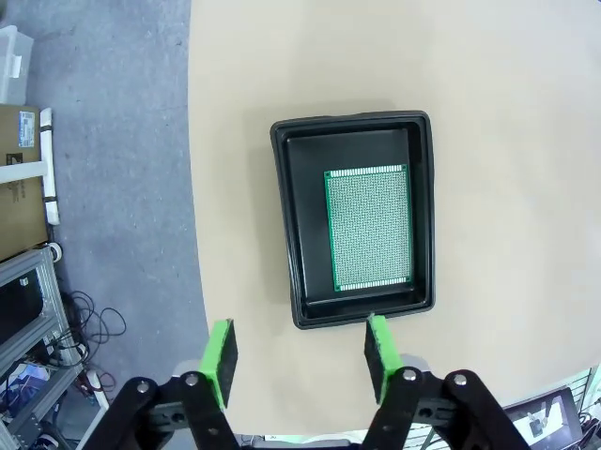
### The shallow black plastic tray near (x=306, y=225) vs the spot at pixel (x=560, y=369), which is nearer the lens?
Should be the shallow black plastic tray near (x=306, y=225).

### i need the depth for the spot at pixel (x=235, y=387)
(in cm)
Around 36.4 centimeters.

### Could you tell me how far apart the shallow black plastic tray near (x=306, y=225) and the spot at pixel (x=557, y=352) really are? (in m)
I'd say 0.425 meters.

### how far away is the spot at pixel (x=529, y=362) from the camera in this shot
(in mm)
377 millimeters or so.

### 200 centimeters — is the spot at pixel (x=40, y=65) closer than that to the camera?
Yes.

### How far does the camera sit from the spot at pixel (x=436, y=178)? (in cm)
Somewhere near 31.4 centimeters.

